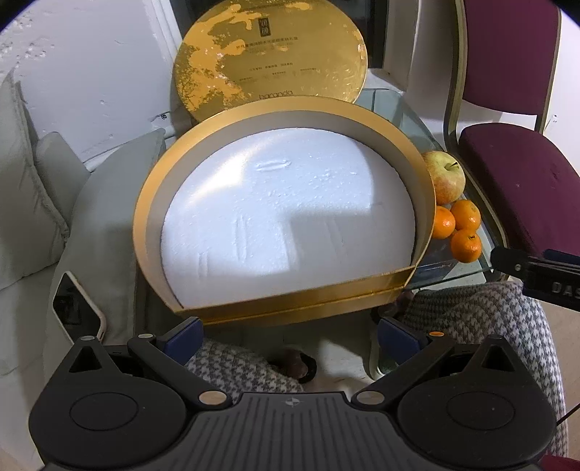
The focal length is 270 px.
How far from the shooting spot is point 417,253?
0.876 ft

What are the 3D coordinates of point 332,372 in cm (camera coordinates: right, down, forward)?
(10.1, 30.8, 64.9)

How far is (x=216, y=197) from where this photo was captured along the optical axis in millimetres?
372

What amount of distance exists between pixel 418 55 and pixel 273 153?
16.66 inches

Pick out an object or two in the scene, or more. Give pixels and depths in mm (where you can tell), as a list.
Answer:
- glass table (457, 272)
- white foam liner (286, 221): 339 mm
- phone (78, 308): 308 mm
- maroon chair (515, 163): 380 mm
- round gold box (395, 286): 254 mm
- apple (448, 178): 297 mm

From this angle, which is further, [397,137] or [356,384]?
[356,384]

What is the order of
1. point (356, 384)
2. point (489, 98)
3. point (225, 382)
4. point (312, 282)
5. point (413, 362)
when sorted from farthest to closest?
point (356, 384), point (489, 98), point (312, 282), point (225, 382), point (413, 362)

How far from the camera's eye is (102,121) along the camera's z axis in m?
0.457

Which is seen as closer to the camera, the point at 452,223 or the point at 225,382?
the point at 225,382

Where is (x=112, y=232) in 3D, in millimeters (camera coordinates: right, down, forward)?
(-297, -36, 370)

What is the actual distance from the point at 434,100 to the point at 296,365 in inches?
28.07

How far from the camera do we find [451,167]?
0.304 m

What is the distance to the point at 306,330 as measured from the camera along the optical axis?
2.318 feet

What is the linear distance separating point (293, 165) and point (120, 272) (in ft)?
1.001

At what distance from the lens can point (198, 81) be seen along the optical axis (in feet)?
1.300

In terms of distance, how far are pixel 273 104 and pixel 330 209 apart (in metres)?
0.205

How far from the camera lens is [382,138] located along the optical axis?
1.149 ft

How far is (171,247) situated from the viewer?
1.117 ft
